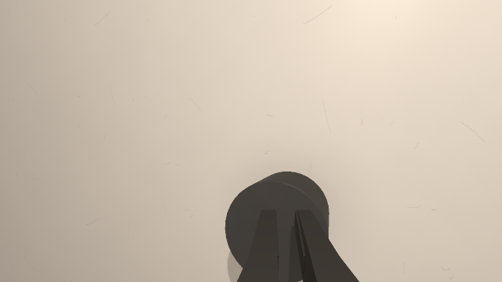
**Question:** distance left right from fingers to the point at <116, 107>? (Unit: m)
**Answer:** It's 0.155 metres to the left.

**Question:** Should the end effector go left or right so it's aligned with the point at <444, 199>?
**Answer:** Pretty sure it's right.

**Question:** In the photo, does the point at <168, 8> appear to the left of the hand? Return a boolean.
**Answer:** True

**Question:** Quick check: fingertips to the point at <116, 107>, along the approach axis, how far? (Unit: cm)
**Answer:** Approximately 12.7 centimetres.

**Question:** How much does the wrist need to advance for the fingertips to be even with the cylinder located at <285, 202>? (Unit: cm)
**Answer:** Estimated 1.3 centimetres.

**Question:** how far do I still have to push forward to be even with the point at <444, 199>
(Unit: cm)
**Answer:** 3.2 centimetres along the approach axis.

